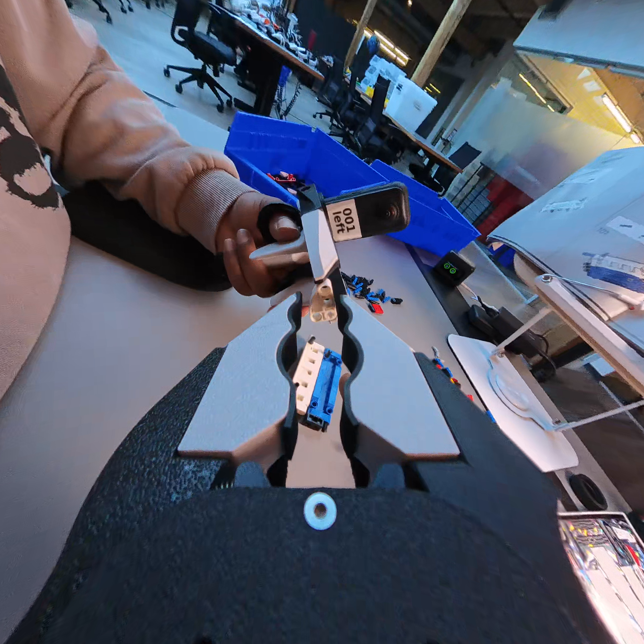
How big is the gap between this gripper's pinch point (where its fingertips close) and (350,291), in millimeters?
282

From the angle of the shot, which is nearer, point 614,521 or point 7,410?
point 7,410

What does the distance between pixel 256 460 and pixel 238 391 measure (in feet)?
0.065

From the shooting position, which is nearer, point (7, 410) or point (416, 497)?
point (416, 497)

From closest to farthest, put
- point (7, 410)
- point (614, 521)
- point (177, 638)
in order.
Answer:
point (177, 638), point (7, 410), point (614, 521)

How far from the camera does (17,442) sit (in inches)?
6.14

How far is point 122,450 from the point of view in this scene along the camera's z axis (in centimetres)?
6.4

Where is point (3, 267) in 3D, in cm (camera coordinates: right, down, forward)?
(-20.3, -3.5, 17.2)

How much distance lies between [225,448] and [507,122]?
6.297 meters

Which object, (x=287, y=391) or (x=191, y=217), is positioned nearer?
(x=287, y=391)

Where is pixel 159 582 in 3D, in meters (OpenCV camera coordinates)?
(-0.025, 0.040, 0.041)

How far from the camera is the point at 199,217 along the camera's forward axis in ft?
0.874

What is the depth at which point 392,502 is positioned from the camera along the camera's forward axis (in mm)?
51

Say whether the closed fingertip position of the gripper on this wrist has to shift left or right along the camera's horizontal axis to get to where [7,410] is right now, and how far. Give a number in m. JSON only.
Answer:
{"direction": "left", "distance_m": 0.189}

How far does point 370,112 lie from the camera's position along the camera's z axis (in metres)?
3.184

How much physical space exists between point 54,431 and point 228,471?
0.180 meters

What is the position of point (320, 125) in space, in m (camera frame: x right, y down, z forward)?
(-0.025, -3.205, 4.410)

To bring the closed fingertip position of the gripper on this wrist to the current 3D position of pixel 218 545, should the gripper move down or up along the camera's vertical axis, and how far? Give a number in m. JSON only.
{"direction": "down", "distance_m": 0.052}

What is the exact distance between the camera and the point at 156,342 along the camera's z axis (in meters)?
0.231

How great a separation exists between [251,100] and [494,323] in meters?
4.347

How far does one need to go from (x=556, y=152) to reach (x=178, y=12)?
15.839ft

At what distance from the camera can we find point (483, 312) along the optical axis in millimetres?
585

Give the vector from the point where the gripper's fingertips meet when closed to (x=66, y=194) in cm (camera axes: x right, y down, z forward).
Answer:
(-25.3, -11.2, 11.5)

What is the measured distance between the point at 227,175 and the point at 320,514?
301 millimetres

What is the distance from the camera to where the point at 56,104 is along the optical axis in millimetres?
238

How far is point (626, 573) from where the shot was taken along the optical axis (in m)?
0.282

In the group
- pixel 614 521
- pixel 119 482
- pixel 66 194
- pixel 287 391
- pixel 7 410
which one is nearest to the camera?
pixel 119 482
